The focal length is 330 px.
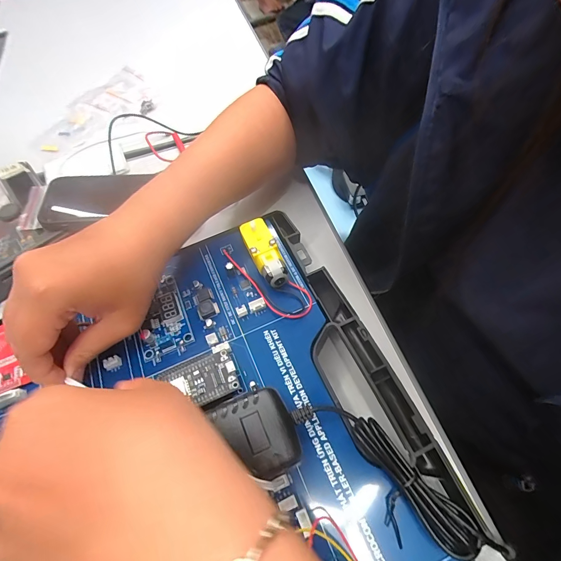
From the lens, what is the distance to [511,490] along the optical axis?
272mm

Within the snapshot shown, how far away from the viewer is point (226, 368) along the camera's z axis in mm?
235

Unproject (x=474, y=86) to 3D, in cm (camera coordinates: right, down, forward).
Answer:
(10.2, -10.2, 17.5)

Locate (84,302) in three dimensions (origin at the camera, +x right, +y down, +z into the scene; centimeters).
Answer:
(-11.6, 1.3, 19.7)

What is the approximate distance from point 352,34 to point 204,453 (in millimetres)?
279

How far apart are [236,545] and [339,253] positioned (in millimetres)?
270

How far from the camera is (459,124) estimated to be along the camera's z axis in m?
0.18

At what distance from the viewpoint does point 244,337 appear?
26.1 centimetres

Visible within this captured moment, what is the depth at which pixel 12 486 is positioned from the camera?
0.11 meters

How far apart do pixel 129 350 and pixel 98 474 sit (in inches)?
6.17

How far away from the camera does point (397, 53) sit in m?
0.22

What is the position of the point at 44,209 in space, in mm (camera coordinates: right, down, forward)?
(-230, -69, 324)

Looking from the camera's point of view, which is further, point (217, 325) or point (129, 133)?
point (129, 133)

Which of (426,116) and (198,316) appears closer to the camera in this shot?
(426,116)

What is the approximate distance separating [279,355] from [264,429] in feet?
0.21

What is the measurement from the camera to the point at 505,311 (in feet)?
0.73

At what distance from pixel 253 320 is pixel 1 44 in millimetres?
786

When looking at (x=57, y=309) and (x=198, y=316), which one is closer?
(x=57, y=309)

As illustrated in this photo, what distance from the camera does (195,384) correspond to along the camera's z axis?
23.1cm

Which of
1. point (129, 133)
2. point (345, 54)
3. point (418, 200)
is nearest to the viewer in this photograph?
point (418, 200)

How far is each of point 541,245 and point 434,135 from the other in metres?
0.09

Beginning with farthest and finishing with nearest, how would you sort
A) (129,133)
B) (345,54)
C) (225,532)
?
1. (129,133)
2. (345,54)
3. (225,532)

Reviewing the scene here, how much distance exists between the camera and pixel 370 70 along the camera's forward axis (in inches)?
9.34
